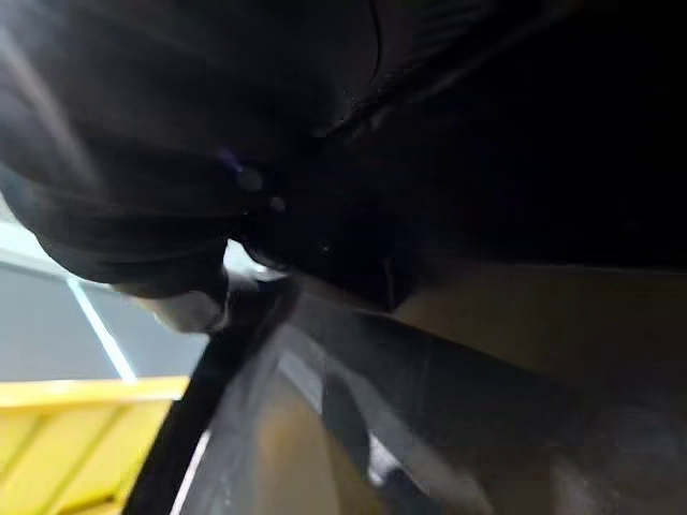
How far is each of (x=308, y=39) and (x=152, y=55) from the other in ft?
0.091

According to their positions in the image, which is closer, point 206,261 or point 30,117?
point 30,117

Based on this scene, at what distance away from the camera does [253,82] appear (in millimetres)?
64

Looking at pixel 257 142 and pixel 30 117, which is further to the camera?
pixel 257 142

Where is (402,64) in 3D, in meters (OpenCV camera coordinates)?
(0.015, -0.045, 0.071)

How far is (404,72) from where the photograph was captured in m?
0.073

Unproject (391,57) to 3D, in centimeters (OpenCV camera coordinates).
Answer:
(1.2, -4.5, 6.9)

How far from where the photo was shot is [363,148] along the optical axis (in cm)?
7.2

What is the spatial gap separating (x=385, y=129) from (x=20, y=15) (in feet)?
0.200

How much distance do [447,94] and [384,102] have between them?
1.6 cm

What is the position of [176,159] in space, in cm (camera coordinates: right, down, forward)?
(-3.0, -2.1, 6.2)

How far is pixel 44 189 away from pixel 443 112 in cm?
7.7

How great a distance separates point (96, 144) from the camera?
0.064 meters

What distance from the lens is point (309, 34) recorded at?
0.061 metres

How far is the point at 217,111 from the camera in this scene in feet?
0.218

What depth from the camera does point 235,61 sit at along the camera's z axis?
6.0 centimetres

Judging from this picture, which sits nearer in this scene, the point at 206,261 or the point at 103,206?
the point at 103,206

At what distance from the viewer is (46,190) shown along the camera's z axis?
0.185 feet

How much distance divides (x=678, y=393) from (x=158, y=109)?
0.127 metres

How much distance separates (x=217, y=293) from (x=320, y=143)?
53mm

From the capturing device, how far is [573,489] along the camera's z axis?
110 mm
